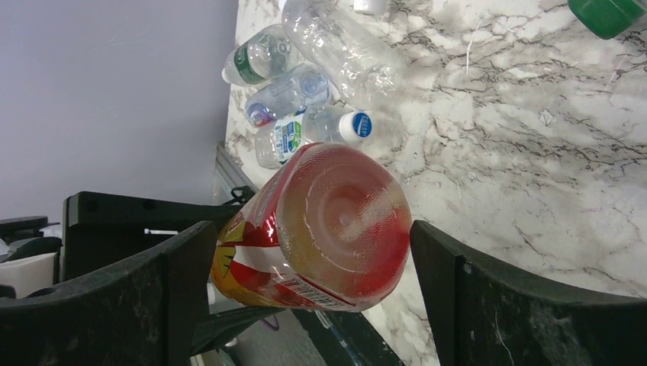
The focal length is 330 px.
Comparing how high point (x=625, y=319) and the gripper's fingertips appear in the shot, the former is lower.
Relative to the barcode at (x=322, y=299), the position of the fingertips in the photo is higher.
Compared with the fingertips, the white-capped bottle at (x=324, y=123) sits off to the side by 0.3 in to the right.
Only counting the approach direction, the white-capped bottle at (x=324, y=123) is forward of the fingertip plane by 7.5 in.
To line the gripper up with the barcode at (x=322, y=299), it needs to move 0.2 in to the right.
